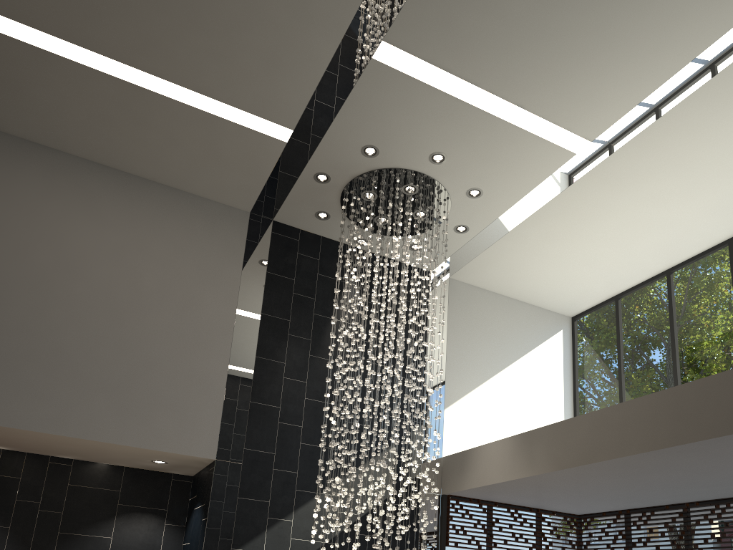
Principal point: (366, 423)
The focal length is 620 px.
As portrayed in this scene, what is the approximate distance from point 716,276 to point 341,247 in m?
4.62

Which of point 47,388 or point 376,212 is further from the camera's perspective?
point 376,212

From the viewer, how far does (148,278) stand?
6.91 m

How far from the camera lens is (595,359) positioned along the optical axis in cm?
917

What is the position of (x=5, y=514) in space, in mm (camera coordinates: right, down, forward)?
(-4055, 1023, 6930)

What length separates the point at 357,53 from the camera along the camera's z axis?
530 centimetres

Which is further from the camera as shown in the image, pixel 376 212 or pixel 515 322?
pixel 515 322

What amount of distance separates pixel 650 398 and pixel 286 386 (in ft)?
13.1

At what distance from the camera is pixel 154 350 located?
22.2ft

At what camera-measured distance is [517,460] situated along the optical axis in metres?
6.72

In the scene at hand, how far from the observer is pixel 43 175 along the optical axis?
262 inches

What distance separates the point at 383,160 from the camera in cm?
656

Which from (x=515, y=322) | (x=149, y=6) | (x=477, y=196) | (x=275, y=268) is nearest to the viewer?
(x=149, y=6)

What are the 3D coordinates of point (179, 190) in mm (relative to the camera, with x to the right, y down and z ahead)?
(-2213, -2756, 7298)

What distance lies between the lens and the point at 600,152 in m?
6.23

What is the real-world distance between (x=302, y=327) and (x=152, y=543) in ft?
10.6

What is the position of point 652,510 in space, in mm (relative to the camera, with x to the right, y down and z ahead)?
(3567, 1092, 7699)

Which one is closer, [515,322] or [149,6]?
[149,6]

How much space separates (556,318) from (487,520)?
139 inches

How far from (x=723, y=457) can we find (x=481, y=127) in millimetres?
3777

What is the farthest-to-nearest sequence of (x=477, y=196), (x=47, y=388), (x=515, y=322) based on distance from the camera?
(x=515, y=322) → (x=477, y=196) → (x=47, y=388)

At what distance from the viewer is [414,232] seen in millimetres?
7801

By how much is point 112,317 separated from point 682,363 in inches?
269
